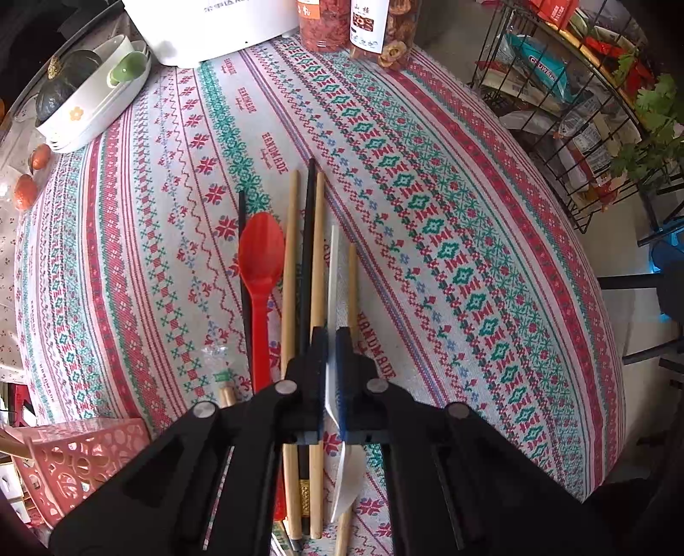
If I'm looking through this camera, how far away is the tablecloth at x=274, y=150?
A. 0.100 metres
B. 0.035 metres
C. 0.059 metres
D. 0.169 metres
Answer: D
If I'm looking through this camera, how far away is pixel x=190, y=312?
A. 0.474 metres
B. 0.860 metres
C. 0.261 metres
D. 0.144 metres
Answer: D
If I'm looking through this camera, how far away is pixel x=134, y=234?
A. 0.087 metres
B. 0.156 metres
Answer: B
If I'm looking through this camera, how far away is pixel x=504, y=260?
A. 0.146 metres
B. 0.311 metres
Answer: A
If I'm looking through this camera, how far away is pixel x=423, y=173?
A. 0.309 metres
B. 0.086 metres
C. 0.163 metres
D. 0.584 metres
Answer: C
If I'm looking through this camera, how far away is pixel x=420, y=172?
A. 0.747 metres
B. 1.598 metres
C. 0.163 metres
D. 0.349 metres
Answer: C
